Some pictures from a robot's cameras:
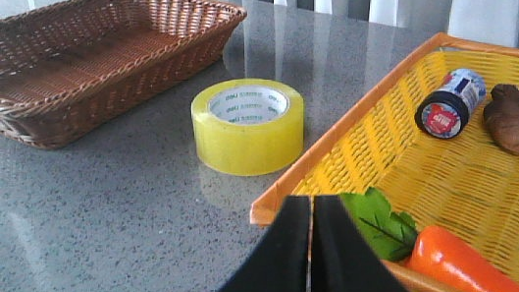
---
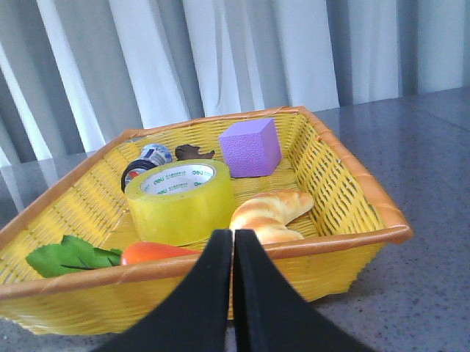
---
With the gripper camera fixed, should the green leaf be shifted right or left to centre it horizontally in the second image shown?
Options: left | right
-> right
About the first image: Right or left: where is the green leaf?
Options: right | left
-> right
